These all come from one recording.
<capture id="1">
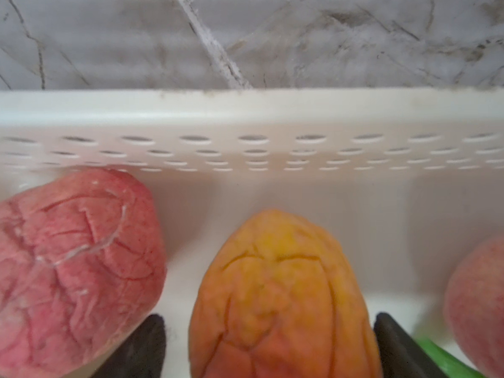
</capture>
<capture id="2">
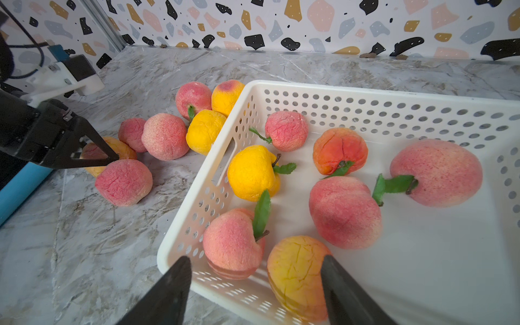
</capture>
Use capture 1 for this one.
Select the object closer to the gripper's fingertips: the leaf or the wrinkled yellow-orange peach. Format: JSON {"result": "wrinkled yellow-orange peach"}
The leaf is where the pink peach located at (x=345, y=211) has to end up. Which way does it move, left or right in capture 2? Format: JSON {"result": "left"}
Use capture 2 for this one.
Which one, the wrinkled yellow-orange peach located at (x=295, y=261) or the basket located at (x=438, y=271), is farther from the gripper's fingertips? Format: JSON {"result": "basket"}
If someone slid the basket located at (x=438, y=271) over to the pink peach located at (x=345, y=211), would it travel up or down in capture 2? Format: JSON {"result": "up"}
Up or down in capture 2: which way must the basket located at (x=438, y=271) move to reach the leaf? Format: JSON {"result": "up"}
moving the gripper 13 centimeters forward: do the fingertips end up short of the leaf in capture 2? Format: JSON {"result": false}
